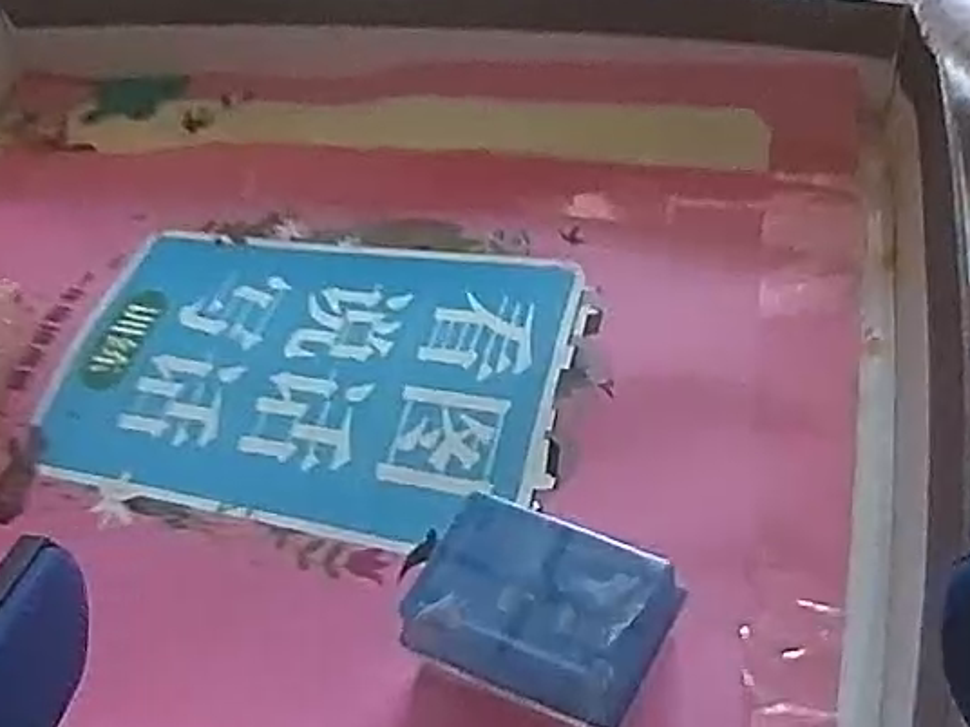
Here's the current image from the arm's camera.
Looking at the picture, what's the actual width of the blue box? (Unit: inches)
1.8 inches
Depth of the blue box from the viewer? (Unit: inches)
7.2 inches
